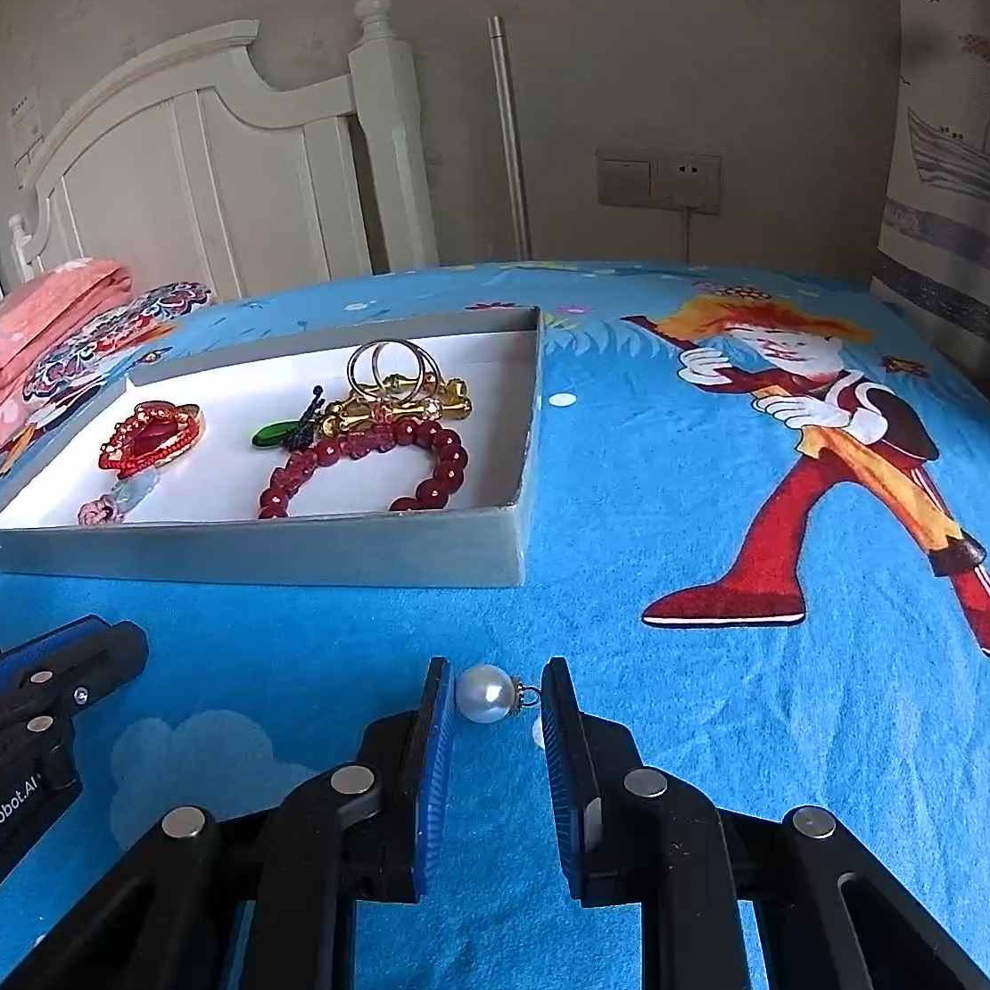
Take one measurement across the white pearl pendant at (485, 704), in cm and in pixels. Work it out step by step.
Real size ≈ 1.4 cm
Edge pixels: (475, 723), (506, 672)
Size in pixels = √((506 - 475)² + (723 - 672)²) = 60 px
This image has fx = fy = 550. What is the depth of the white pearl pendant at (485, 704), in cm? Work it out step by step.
Depth = focal length · real size / size in pixels = 550 · 1.4 / 60 = 12.8 cm
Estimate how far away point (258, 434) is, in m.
0.26
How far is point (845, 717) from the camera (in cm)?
12.3
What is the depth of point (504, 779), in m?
0.13
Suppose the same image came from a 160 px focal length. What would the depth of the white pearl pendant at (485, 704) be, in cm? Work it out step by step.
Depth = focal length · real size / size in pixels = 160 · 1.4 / 60 = 3.7 cm
